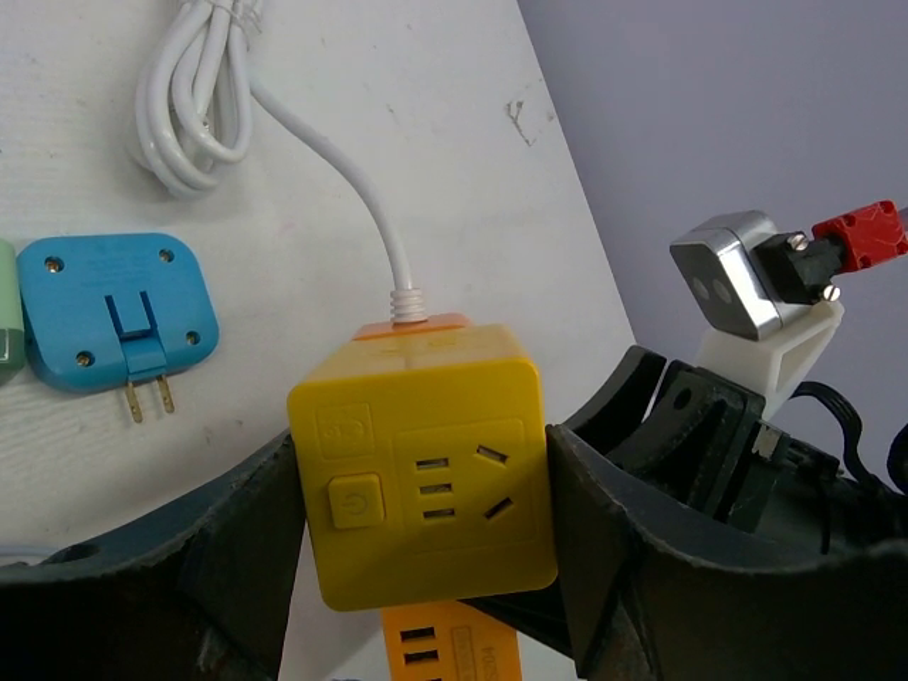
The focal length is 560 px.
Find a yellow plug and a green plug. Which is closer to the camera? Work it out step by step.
Yellow plug: pixel (417, 424), depth ≈ 12.7 cm
Green plug: pixel (10, 304), depth ≈ 17.5 cm
Depths: 12.7 < 17.5
Closer to the camera: yellow plug
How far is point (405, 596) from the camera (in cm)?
13.3
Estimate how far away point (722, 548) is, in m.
0.072
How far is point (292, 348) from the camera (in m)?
0.278
